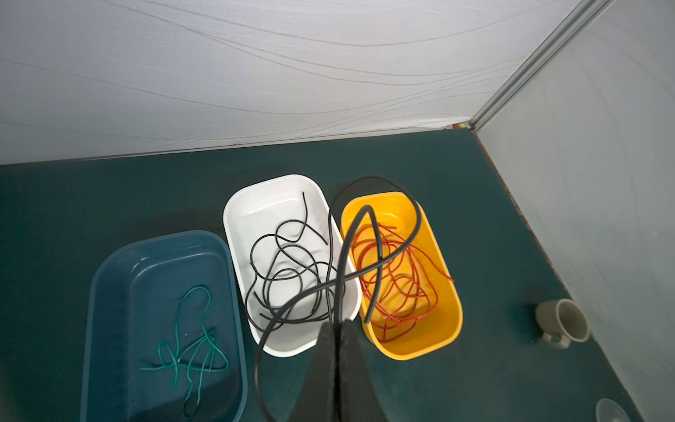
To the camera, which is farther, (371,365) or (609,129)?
(609,129)

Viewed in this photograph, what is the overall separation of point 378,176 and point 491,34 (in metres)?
0.329

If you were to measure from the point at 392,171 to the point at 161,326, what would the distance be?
501 millimetres

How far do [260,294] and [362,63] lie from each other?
16.38 inches

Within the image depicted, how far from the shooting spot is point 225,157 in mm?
482

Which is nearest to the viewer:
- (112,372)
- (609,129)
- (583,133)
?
(112,372)

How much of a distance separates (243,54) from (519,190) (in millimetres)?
709

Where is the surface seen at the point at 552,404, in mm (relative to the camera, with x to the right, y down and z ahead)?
(383, 326, 408)

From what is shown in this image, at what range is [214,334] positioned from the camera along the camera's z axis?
0.352 meters

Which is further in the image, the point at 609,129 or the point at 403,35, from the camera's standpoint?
the point at 609,129

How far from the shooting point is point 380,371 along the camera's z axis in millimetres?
379

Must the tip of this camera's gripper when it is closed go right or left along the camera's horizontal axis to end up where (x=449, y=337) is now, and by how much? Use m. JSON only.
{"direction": "right", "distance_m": 0.179}

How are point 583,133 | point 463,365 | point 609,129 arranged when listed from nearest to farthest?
point 463,365, point 609,129, point 583,133

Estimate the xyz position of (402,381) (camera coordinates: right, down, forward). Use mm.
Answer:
(112, 268, 378)

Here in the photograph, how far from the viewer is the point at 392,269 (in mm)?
450

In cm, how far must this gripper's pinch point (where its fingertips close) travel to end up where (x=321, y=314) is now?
31.9

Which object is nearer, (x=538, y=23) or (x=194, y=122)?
(x=194, y=122)

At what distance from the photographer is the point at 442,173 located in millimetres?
579

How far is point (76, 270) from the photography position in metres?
0.354

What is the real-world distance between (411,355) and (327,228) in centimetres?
21.7

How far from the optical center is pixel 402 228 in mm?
487

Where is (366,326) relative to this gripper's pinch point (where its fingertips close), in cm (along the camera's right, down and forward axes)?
(5.2, 12.4, 26.3)

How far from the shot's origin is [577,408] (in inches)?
16.25

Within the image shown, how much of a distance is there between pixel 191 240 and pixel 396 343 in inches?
14.11

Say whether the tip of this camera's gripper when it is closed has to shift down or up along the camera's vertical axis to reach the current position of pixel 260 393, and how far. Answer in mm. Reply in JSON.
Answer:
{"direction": "down", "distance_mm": 199}

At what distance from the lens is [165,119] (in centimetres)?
41.2

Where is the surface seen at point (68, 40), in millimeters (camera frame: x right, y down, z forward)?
(-318, -183, 283)
